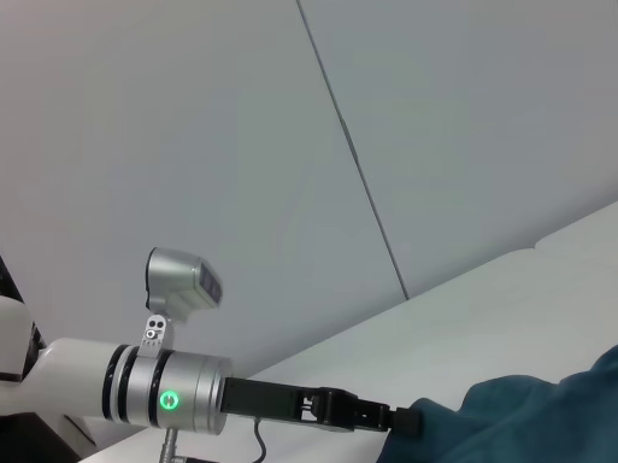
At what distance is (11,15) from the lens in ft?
2.429

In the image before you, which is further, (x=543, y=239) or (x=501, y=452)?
(x=543, y=239)

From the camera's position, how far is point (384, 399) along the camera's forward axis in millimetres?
675

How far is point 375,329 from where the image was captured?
839 mm

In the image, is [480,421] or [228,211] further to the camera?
[228,211]

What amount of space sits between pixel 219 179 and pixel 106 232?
136 millimetres

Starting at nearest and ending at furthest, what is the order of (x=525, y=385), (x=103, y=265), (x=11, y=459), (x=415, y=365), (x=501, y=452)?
(x=501, y=452) < (x=525, y=385) < (x=415, y=365) < (x=103, y=265) < (x=11, y=459)

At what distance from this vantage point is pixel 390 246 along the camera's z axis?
2.906 ft

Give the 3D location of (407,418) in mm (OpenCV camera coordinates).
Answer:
(72, 137, 536)

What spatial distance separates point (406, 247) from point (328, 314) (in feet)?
0.411

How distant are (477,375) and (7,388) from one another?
0.382 meters

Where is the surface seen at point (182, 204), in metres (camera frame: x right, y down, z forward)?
(-0.141, -0.030, 0.817)

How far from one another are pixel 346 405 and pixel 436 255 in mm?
412

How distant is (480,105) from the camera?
87.6cm

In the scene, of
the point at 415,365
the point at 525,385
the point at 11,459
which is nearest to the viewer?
the point at 525,385

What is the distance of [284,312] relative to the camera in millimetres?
870

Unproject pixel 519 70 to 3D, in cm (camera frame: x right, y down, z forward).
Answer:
(25.4, -19.4, 87.9)

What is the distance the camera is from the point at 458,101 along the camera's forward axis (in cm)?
86.9

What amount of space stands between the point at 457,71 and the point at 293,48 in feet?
0.654

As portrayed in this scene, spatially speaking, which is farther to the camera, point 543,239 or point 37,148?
point 543,239

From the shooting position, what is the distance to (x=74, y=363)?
20.27 inches

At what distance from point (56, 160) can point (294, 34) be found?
0.953 ft

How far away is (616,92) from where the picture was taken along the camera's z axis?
914 millimetres
